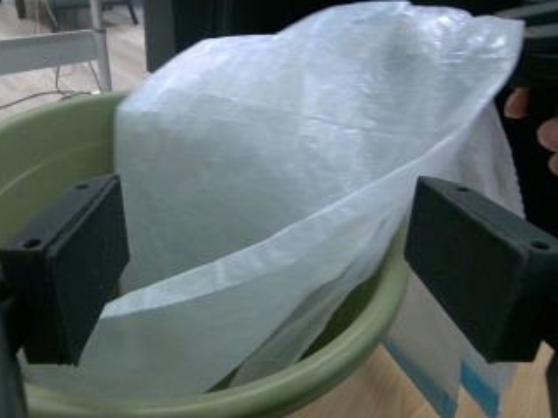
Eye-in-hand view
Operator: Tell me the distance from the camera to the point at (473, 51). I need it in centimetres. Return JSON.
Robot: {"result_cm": 14.6}
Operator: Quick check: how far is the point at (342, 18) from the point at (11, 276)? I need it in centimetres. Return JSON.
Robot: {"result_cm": 16.8}
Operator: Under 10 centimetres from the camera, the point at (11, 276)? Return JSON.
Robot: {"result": true}
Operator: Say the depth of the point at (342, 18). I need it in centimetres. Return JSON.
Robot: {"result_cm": 17.5}
